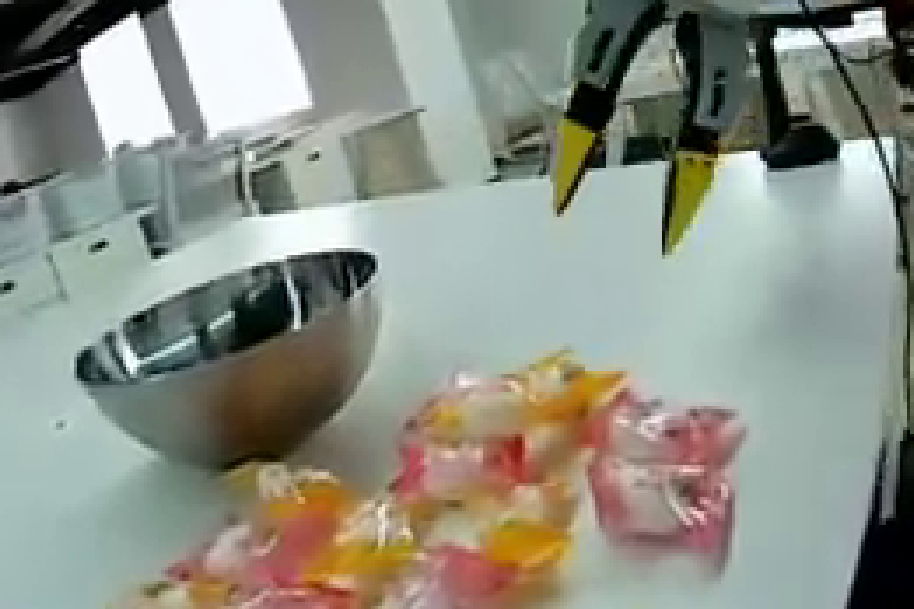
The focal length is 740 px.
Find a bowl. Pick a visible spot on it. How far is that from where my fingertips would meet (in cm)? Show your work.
Where the fingertips would meet: at (339, 569), depth ≈ 12.4 cm
Bowl: at (250, 358), depth ≈ 36.1 cm
Forward = object depth − fingertip depth = 36.1 − 12.4 = 23.7 cm
Right of the fingertips ≈ -4.8 cm
Down from the fingertips ≈ -1.4 cm
Straight-line distance = √(forward² + right² + down²) = √(23.7² + (-4.8)² + (-1.4)²) = 24.2 cm
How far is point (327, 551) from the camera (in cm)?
29.3
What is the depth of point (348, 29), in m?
4.397
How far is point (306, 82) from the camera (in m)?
4.767
